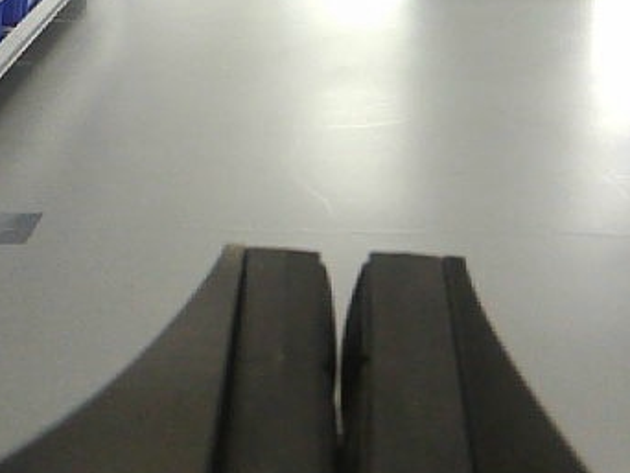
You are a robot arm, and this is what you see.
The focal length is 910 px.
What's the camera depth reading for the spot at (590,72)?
Around 9.1 ft.
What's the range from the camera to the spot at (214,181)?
Around 7.0 ft.
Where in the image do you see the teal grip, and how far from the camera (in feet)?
Not in frame.
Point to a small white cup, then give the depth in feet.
Not in the image.
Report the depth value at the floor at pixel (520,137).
Around 7.7 ft.
